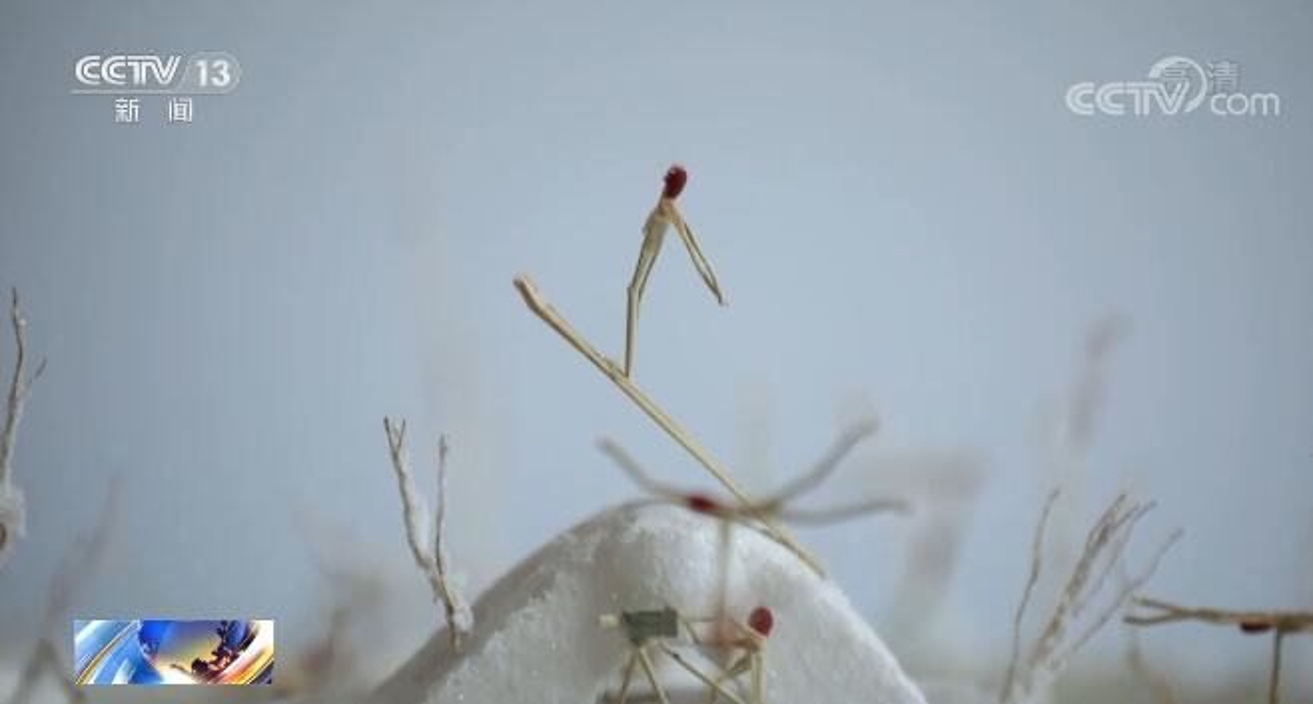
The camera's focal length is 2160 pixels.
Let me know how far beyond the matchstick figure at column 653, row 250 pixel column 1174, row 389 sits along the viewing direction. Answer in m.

Approximately 0.107 m

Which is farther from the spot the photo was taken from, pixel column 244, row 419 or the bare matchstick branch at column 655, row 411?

Pixel column 244, row 419

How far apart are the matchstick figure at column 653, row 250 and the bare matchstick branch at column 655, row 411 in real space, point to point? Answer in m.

Approximately 0.026 m

